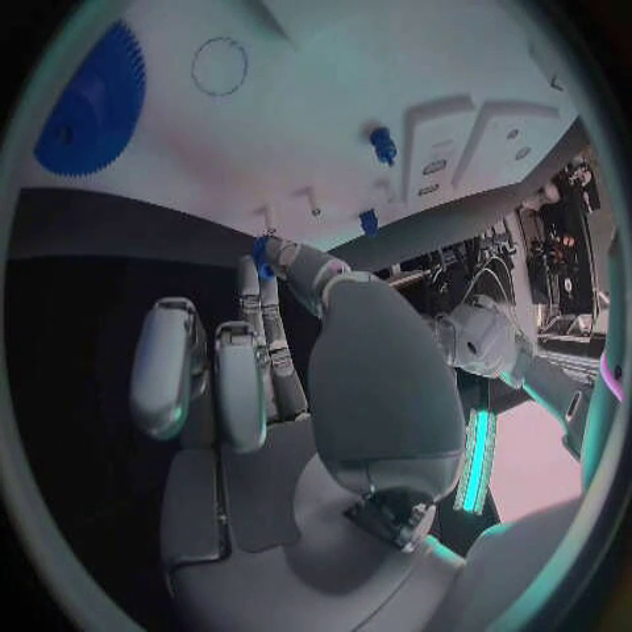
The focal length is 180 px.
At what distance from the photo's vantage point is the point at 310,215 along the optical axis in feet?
0.577

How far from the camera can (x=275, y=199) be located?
5.41 inches

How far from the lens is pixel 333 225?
0.698 ft

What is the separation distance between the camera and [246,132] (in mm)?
73

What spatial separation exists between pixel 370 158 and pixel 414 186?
67mm

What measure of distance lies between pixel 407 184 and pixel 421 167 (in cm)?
2.8

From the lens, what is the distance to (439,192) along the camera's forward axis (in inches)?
6.56

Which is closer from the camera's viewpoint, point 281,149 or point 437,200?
point 281,149

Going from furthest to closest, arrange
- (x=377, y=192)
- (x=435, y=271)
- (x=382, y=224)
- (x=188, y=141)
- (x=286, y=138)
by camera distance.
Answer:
(x=435, y=271)
(x=382, y=224)
(x=377, y=192)
(x=286, y=138)
(x=188, y=141)

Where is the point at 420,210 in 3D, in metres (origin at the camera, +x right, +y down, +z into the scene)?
(0.160, -0.124, 0.212)

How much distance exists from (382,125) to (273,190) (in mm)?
90

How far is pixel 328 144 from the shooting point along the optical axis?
96 mm

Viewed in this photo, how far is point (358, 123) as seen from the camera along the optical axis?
0.083 meters

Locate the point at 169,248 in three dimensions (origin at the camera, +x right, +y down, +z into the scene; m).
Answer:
(-0.140, -0.054, 0.138)

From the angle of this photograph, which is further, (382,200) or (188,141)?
(382,200)

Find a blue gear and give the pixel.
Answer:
(90, 99)

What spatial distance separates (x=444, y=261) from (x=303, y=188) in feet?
4.717

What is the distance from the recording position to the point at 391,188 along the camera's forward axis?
157 millimetres
